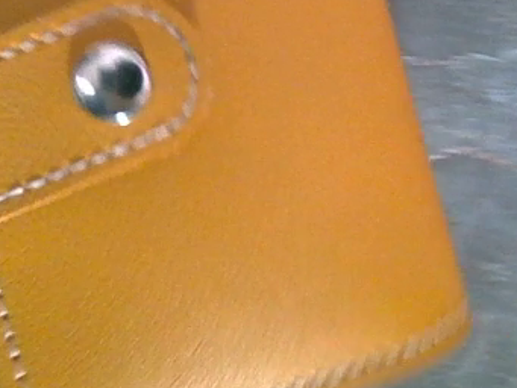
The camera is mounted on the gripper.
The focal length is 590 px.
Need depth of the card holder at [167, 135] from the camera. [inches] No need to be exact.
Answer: 3 inches
